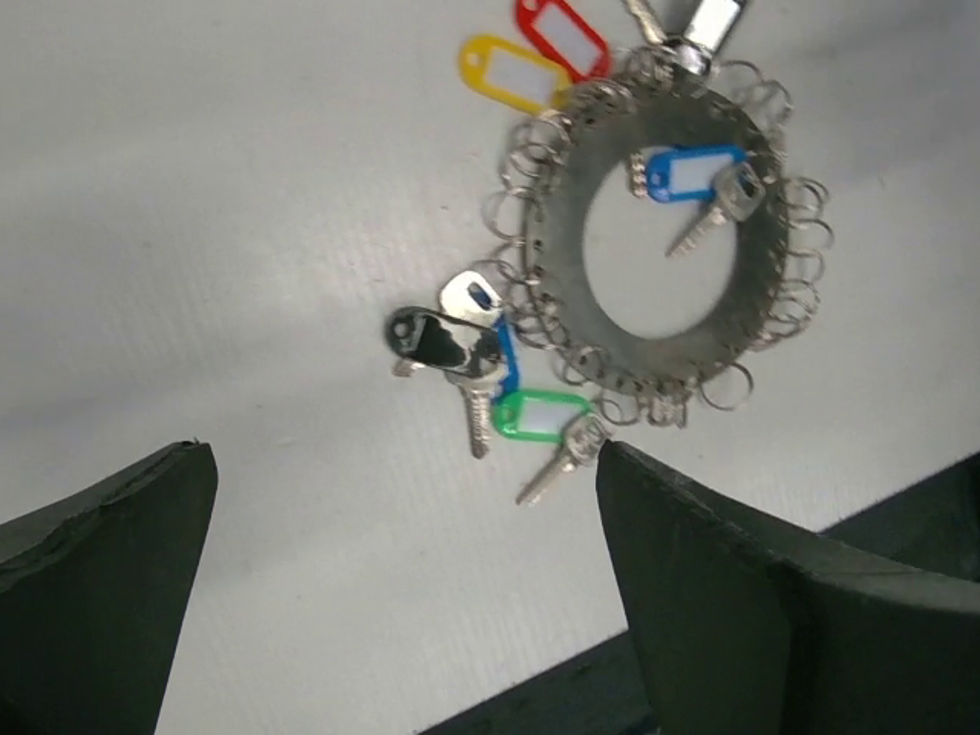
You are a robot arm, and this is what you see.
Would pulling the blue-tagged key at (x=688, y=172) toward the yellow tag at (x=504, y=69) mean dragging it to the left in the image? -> yes
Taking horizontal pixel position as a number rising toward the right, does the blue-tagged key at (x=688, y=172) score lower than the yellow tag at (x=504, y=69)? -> no
